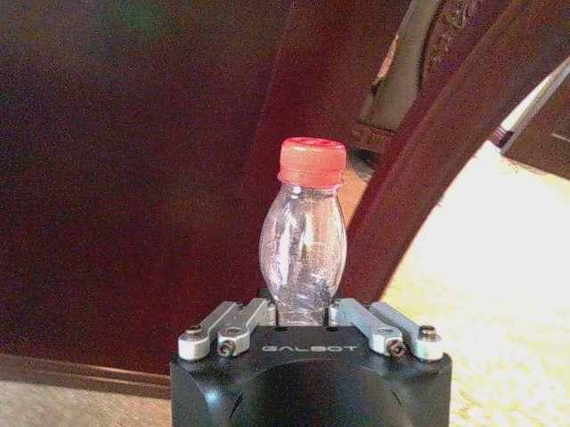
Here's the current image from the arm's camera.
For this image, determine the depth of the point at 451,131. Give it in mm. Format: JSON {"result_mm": 304}
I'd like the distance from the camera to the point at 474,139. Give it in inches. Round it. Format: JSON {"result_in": 12}
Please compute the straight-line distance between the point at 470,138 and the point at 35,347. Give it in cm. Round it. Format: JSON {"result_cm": 56}
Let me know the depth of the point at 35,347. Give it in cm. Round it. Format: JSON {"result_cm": 45}
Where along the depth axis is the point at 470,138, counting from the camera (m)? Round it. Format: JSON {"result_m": 0.31}
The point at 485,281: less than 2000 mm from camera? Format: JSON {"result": true}
